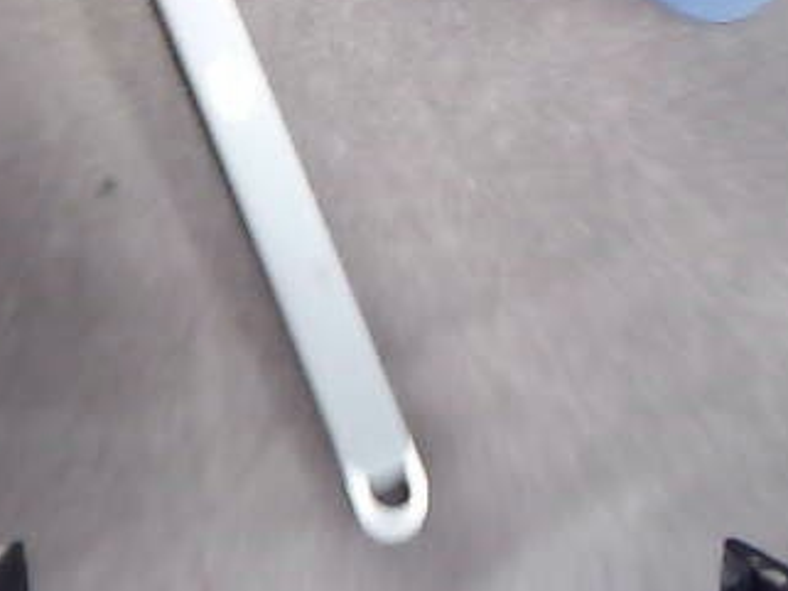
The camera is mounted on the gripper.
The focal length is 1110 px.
(1) Looking at this image, if the gripper moves 10 centimetres forward, will the fingertips stop short of the brush at (268, 209)?
Solution: yes
(2) Right or left — which way should the gripper go to line up with the brush at (268, 209)?
Solution: left
